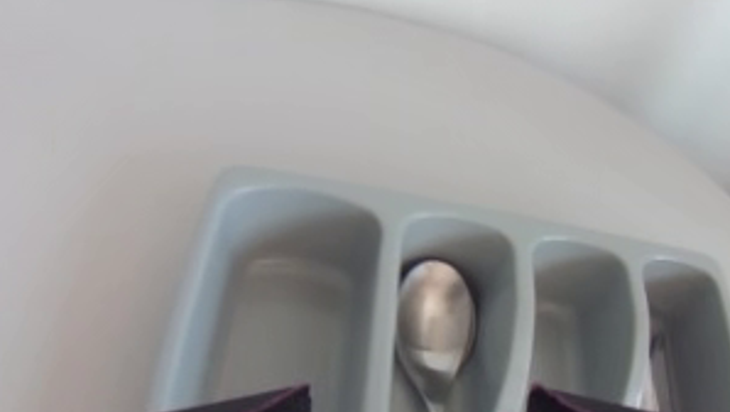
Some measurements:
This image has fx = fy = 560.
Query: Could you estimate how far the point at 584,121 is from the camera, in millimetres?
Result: 443 millimetres
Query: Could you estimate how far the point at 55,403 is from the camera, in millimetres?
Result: 233 millimetres
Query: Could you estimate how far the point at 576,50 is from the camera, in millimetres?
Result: 516 millimetres
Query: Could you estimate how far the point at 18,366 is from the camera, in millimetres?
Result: 240 millimetres
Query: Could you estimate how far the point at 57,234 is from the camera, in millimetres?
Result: 295 millimetres
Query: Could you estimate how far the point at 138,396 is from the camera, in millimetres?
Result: 244 millimetres
